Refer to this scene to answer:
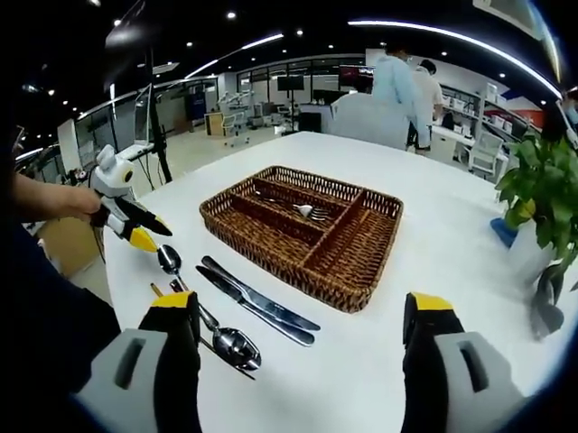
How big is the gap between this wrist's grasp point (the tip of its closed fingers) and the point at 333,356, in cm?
12.9

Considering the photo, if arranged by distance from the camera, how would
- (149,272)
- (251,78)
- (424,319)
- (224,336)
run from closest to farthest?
(424,319) → (224,336) → (149,272) → (251,78)

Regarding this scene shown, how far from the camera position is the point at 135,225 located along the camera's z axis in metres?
0.252

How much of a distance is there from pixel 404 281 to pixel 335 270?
116mm

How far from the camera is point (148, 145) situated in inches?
20.35

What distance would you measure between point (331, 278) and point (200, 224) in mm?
302

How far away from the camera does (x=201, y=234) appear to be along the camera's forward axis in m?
0.358

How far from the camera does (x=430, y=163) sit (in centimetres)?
72.6

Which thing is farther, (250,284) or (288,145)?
(288,145)

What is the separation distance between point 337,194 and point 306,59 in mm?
5805

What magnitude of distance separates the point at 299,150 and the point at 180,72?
6649 millimetres

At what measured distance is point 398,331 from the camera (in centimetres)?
18.9

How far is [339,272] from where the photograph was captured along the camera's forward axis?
27.6 cm

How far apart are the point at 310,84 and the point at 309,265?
220.65 inches

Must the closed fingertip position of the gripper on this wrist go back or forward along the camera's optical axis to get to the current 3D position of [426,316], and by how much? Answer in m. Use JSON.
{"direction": "back", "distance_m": 0.062}

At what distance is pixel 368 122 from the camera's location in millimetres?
967

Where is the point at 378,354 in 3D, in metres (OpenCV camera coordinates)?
(0.096, 0.176, 0.167)

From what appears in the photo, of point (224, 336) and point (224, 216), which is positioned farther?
point (224, 216)

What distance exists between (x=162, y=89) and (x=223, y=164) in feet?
20.769

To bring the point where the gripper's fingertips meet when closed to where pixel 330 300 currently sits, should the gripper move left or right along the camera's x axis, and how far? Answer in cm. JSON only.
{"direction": "right", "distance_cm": 3.0}

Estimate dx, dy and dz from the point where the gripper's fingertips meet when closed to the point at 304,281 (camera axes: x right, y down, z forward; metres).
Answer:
(-0.004, 0.040, 0.113)

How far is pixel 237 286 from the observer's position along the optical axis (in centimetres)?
26.1

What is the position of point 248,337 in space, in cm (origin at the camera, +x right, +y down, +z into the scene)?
(-6.4, 16.1, 19.5)

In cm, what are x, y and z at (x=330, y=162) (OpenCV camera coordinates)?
(11.5, -17.3, 67.7)

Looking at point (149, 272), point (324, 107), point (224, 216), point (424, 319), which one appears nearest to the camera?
point (424, 319)

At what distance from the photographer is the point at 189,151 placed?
3561 millimetres

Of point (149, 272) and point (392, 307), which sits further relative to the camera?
point (149, 272)
